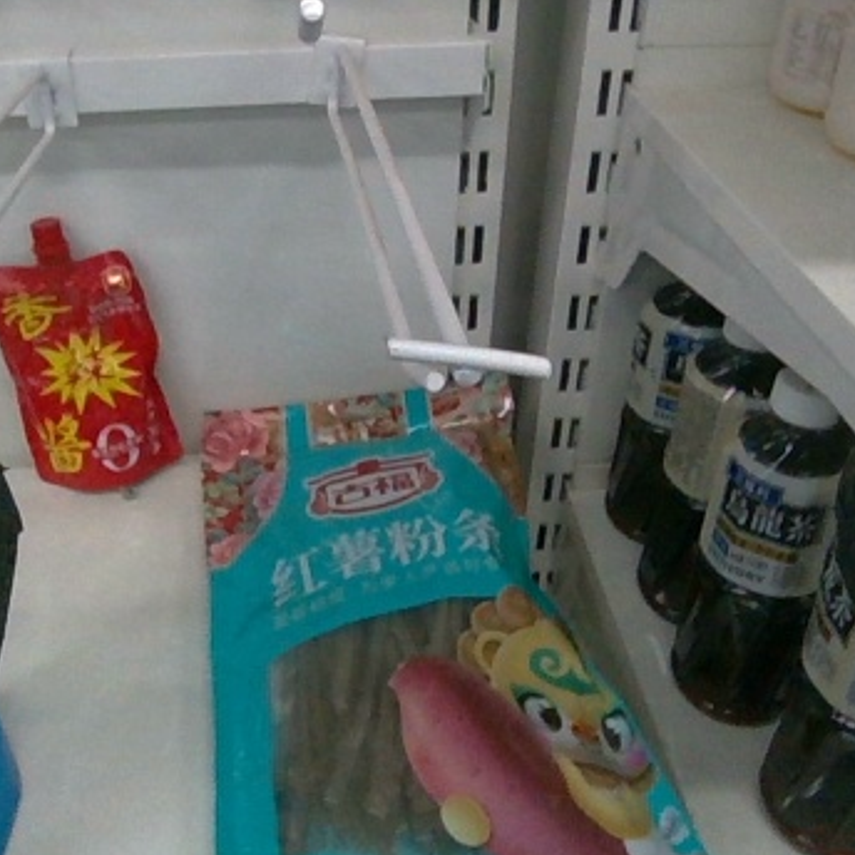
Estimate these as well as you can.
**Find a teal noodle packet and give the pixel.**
(384, 640)

